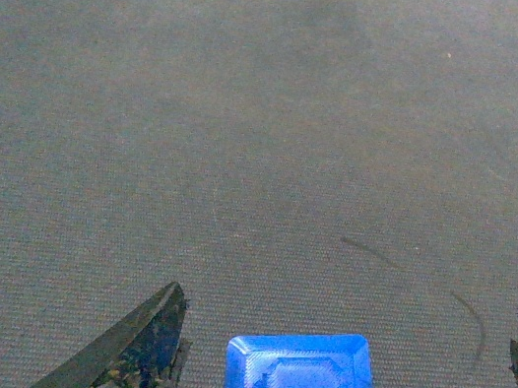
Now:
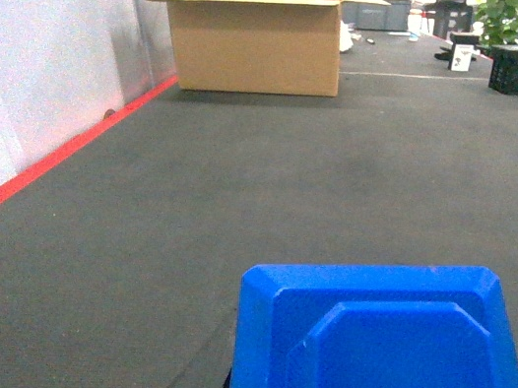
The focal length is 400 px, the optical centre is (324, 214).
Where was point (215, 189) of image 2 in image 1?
[42, 35]
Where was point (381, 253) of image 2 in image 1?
[320, 214]
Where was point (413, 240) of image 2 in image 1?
[389, 185]
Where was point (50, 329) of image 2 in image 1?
out of view
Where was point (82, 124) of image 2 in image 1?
out of view
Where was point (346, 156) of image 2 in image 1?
out of view
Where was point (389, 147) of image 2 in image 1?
out of view
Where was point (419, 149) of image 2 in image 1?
out of view
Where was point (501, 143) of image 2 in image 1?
out of view
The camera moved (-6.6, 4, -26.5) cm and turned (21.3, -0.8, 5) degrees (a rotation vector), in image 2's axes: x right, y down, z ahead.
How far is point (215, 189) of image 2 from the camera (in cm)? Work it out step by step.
In image 1: (42, 35)
Lens distortion: small
Corrected for the turn = (42, 35) rotated by (-21.3, 0.8, -5) degrees = (64, 217)
Parallax in x = 64 - 215 = -151 px
Pixels from centre = 64 - 324 = -260 px
Depth = (focal length * move right - pixels from centre * move ahead) / parallax = (400 * (-6.6) - (-260) * (-26.5)) / (-151) = (-2640 - 6890) / (-151) = -9530 / (-151) = 63.1 cm
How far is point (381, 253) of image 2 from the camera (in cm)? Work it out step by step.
In image 1: (320, 214)
Lens distortion: small
Corrected for the turn = (320, 214) rotated by (-21.3, 0.8, -5) degrees = (332, 370)
Parallax in y = 370 - 253 = 117 px
Pixels from centre = 370 - 214 = 156 px
Depth = (focal length * move down - pixels from centre * move ahead) / parallax = (400 * 4 - 156 * (-26.5)) / 117 = (1600 - (-4134)) / 117 = 5734 / 117 = 49.0 cm
